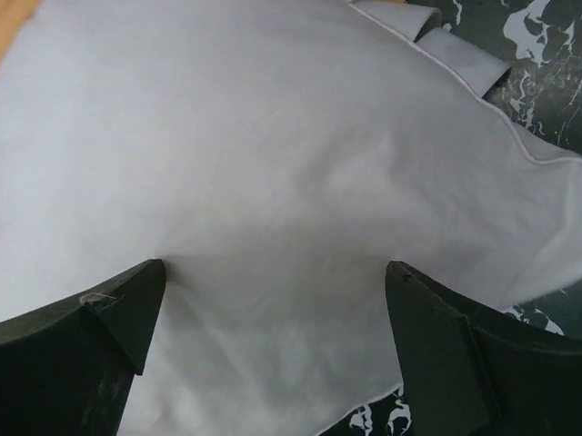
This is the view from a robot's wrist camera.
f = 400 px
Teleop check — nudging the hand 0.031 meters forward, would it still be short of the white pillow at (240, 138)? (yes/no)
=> Yes.
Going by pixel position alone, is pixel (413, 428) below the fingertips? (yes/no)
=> Yes.
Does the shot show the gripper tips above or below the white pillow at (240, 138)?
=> Below.
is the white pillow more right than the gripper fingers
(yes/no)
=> No.
